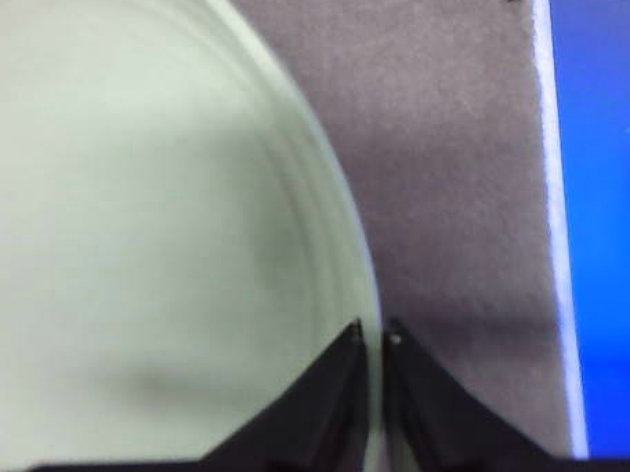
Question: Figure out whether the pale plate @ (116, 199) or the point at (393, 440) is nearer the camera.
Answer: The nearer one is the point at (393, 440).

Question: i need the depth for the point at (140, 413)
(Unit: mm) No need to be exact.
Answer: Around 193 millimeters.

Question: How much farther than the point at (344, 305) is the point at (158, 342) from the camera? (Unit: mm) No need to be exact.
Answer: Roughly 38 millimeters farther from the camera.

